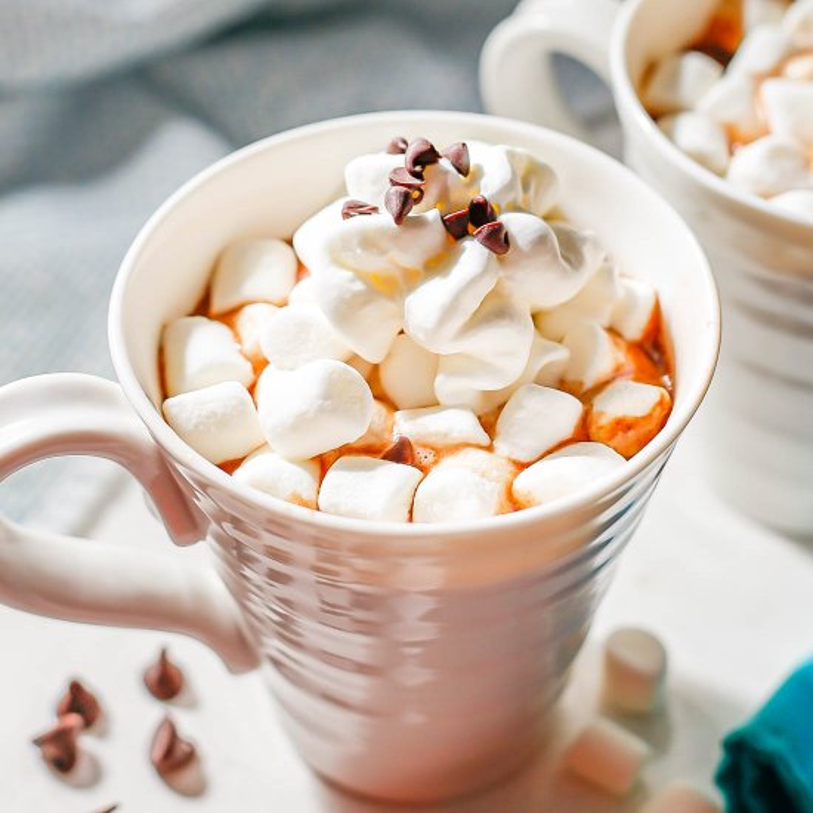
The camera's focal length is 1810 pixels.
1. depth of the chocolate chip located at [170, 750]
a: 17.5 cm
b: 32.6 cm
b
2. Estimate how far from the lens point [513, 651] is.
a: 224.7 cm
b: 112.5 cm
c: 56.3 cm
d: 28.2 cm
d
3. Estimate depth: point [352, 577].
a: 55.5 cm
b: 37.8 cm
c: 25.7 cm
c
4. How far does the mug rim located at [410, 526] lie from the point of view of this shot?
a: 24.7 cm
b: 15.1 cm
a
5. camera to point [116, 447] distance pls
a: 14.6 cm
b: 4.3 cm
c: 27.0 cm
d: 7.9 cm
c
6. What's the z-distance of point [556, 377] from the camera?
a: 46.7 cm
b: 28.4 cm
b
